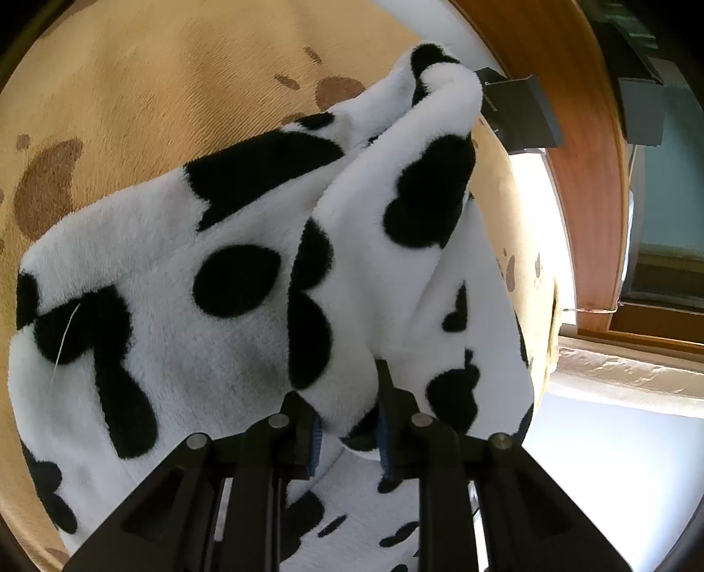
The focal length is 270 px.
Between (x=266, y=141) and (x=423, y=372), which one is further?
(x=423, y=372)

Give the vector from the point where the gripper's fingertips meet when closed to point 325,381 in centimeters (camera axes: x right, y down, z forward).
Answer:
(-0.9, -0.2, -2.7)

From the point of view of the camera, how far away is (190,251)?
0.284 feet

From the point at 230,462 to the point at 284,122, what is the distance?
0.435 ft

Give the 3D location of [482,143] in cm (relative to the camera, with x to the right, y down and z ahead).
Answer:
(12.9, -14.9, 20.5)

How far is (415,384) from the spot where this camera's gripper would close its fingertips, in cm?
3.9

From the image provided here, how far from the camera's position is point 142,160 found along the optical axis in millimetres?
67

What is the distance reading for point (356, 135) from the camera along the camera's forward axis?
0.11 meters

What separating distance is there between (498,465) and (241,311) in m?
0.10

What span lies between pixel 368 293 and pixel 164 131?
0.11m

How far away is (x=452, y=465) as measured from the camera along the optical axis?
5.9cm

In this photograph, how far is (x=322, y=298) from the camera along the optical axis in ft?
0.34

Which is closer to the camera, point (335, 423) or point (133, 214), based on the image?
point (133, 214)

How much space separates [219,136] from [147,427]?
0.399 ft

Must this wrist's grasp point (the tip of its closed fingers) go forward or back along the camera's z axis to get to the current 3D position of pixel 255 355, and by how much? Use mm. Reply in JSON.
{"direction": "back", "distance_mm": 27}

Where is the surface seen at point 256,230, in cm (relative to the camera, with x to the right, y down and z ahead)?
(-3.6, -2.6, 9.9)

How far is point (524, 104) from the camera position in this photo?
0.486ft

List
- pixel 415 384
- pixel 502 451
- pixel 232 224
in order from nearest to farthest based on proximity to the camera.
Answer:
pixel 502 451 < pixel 232 224 < pixel 415 384

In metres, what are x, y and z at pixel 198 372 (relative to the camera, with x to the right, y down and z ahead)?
(-0.059, 0.029, 0.092)

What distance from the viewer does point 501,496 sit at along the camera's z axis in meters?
0.05

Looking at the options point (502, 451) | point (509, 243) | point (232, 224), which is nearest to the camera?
point (502, 451)

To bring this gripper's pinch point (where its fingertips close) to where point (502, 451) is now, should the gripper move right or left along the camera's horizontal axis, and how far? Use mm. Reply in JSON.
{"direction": "right", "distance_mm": 47}

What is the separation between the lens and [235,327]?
0.10 metres

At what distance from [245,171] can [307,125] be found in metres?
0.04

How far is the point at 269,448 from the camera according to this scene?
69 mm

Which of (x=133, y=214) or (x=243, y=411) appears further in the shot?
(x=243, y=411)

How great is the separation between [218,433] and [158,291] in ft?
0.21
